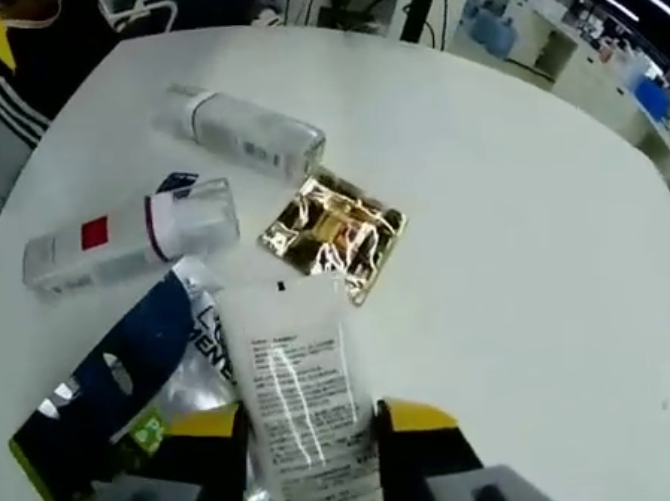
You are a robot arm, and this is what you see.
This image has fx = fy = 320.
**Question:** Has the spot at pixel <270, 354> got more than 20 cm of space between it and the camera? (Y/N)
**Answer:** N.

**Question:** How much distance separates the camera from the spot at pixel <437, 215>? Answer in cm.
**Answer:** 19.1 cm.

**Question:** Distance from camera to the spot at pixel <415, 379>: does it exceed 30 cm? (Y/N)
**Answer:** N.

